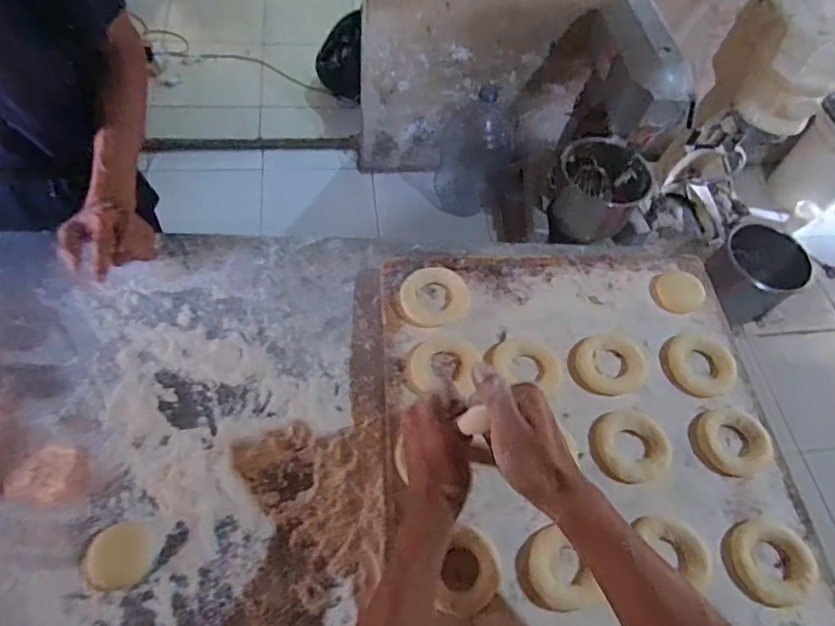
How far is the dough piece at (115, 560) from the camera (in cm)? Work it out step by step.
Edges: (84, 554), (155, 554)
Physical size ≈ 6.7 cm
Apparent size = 155 - 84 = 71 px
Focal length ≈ 540 px
Depth = focal length × physical size / apparent size = 540 × 6.7 / 71 = 51.0 cm
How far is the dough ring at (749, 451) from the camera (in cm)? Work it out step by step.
Edges: (691, 442), (772, 442)
Physical size ≈ 8.5 cm
Apparent size = 772 - 691 = 81 px
Depth = focal length × physical size / apparent size = 540 × 8.5 / 81 = 56.7 cm
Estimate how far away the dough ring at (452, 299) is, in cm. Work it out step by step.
Edges: (398, 297), (470, 297)
Physical size ≈ 8.5 cm
Apparent size = 470 - 398 = 72 px
Depth = focal length × physical size / apparent size = 540 × 8.5 / 72 = 63.8 cm
